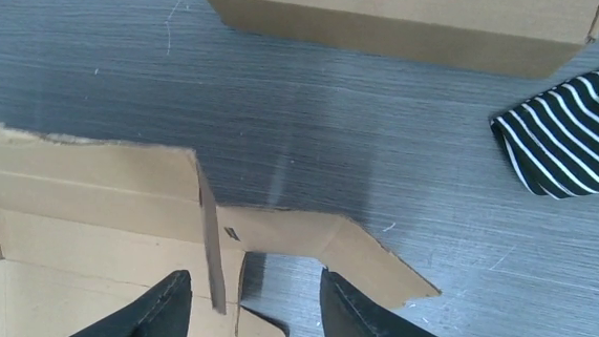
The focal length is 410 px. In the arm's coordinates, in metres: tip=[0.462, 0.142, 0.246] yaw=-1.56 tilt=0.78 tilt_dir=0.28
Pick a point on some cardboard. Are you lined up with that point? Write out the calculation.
Cardboard: at (518, 22)
Where the gripper would land if it went straight down: (323, 213)
Error right in the picture ≈ 0.126 m
Error up in the picture ≈ 0.128 m
Picture right, in the arm's axes = (cos(yaw), sin(yaw)) = (cos(-1.56), sin(-1.56)) = (0.011, -1.000)
Picture up, in the arm's axes = (-sin(yaw), cos(yaw)) = (1.000, 0.011)
Move = error right * picture right + error up * picture up = 0.126 * (0.011, -1.000) + 0.128 * (1.000, 0.011) = (0.129, -0.125) m
Target = tip + move = (0.462, 0.142) + (0.129, -0.125) = (0.591, 0.017) m
Distance to move = sqrt(0.129^2 + (-0.125)^2) = 0.180 m
Lined up (within 0.02 m)? 0.180 >= 0.02, so no
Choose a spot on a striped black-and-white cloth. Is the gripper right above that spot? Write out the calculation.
Striped black-and-white cloth: at (549, 134)
Where the gripper would land if it went straight down: (323, 213)
Error right in the picture ≈ 0.166 m
Error up in the picture ≈ 0.063 m
Picture right, in the arm's axes = (cos(yaw), sin(yaw)) = (cos(-1.56), sin(-1.56)) = (0.011, -1.000)
Picture up, in the arm's axes = (-sin(yaw), cos(yaw)) = (1.000, 0.011)
Move = error right * picture right + error up * picture up = 0.166 * (0.011, -1.000) + 0.063 * (1.000, 0.011) = (0.065, -0.165) m
Target = tip + move = (0.462, 0.142) + (0.065, -0.165) = (0.527, -0.023) m
Distance to move = sqrt(0.065^2 + (-0.165)^2) = 0.177 m
Lined up (within 0.02 m)? 0.177 >= 0.02, so no
